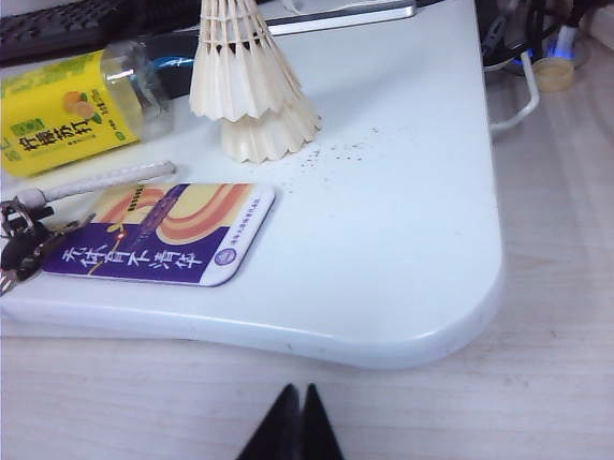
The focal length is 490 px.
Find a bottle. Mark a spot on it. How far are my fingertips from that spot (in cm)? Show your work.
Where the fingertips would meet: pixel (303, 390), depth ≈ 9.6 cm
Bottle: pixel (75, 108), depth ≈ 30.5 cm
Forward = object depth - fingertip depth = 30.5 - 9.6 = 20.9 cm
Right of the fingertips ≈ -16.1 cm
Down from the fingertips ≈ -9.5 cm
Straight-line distance = sqrt(forward^2 + right^2 + down^2) = sqrt(20.9^2 + (-16.1)^2 + (-9.5)^2) = 28.0 cm
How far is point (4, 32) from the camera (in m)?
0.55
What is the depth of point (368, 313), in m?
0.19
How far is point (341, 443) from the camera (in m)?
0.21
